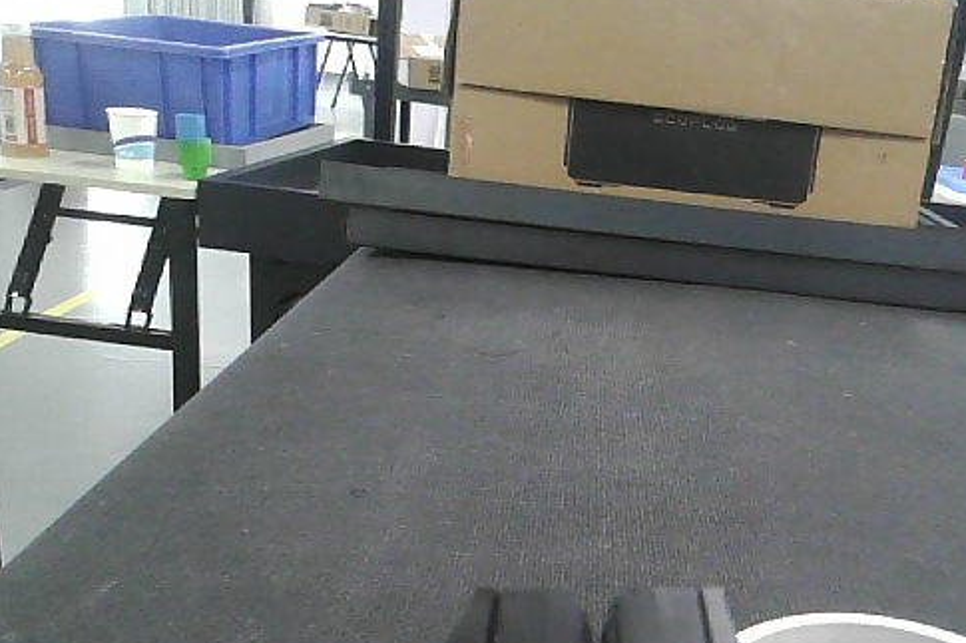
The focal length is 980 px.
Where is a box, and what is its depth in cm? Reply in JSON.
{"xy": [741, 90], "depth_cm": 91.1}
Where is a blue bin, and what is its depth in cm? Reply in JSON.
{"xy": [240, 74], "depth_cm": 143.6}
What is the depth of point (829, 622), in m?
0.381
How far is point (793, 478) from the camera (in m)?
0.556
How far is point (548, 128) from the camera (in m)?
0.921
